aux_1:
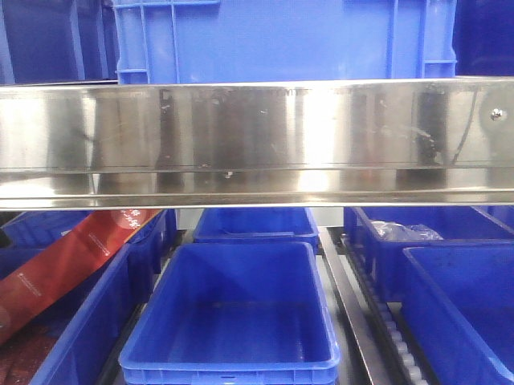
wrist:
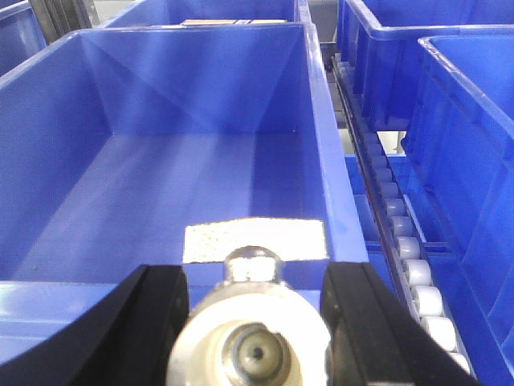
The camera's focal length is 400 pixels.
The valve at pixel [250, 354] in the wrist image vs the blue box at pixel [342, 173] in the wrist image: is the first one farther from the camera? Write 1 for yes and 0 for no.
0
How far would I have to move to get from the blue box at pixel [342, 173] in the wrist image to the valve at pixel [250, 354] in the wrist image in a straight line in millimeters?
The distance is about 173 millimetres.
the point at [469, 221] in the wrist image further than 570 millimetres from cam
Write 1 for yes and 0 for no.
0
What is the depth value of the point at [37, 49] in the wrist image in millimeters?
About 861 millimetres from the camera.
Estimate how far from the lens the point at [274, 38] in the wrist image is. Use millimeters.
577 millimetres.
